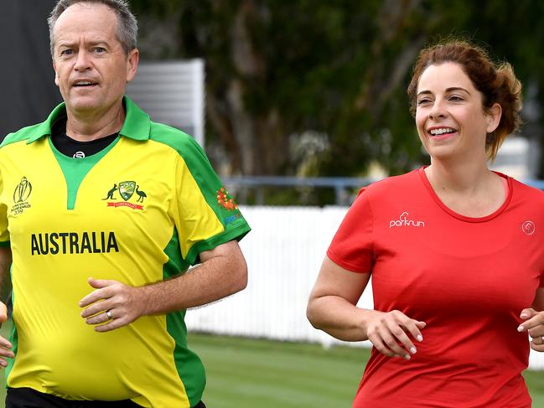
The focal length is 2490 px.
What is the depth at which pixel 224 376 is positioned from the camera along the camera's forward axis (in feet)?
72.9

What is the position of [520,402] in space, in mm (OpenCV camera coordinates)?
(791, 631, 7898)

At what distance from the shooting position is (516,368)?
26.0ft

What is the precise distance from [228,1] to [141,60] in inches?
80.4

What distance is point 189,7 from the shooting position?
4684 cm

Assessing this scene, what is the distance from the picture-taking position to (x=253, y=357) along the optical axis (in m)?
25.2

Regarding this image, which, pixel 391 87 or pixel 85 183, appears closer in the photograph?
pixel 85 183

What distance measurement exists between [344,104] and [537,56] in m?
5.69

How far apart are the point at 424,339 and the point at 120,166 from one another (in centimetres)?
118

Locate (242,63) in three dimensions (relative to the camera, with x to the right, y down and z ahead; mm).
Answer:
(-550, -2639, 46562)

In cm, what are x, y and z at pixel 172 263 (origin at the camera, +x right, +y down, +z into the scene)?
(-33, 20, 816)

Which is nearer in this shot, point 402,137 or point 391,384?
point 391,384

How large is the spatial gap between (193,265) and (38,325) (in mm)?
711

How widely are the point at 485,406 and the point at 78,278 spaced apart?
4.47 ft

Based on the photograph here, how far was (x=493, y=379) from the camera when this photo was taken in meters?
7.79

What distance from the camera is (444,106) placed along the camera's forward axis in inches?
316

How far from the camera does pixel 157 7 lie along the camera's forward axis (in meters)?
46.2

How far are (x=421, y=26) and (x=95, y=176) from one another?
127 ft

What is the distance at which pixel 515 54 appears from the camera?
50219 mm

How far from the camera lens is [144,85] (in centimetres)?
3969

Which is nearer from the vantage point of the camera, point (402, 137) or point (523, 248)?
point (523, 248)
